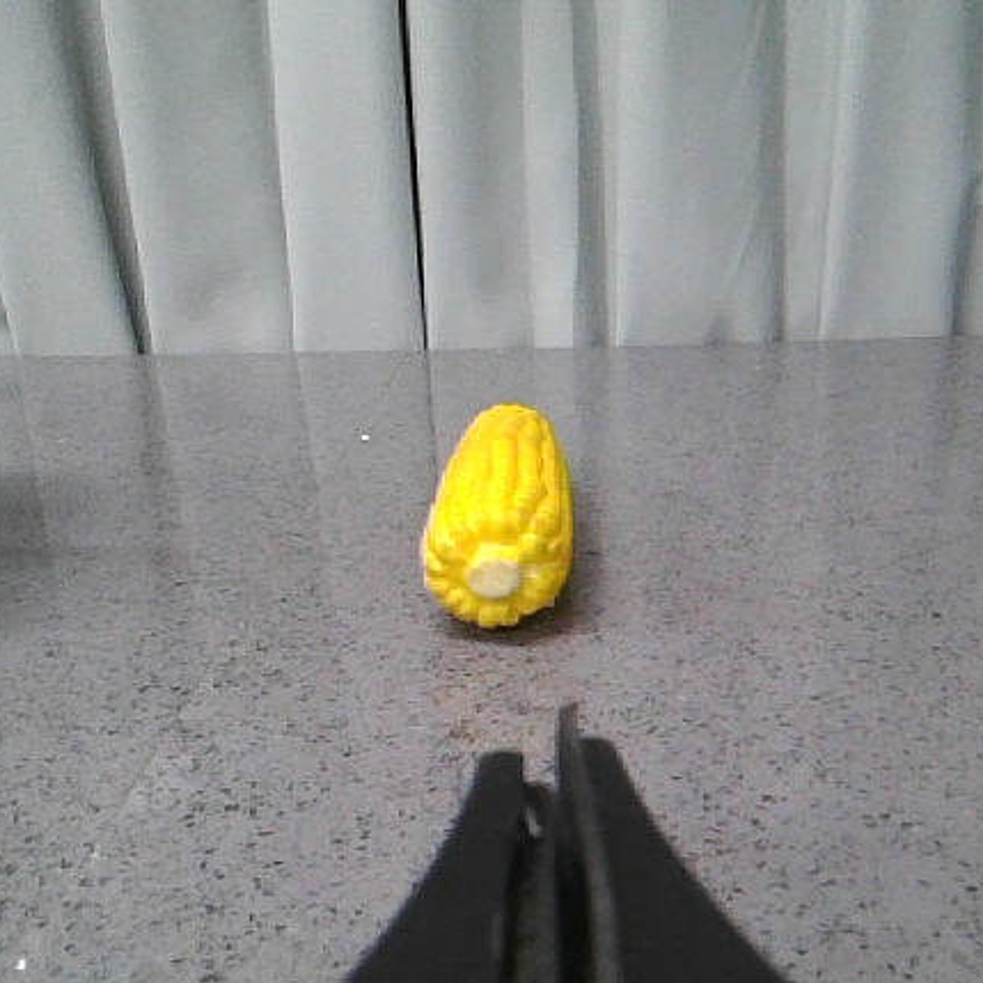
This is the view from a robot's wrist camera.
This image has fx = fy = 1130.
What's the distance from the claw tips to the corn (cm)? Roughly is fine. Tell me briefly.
Right now, the corn is 24 centimetres from the gripper tips.
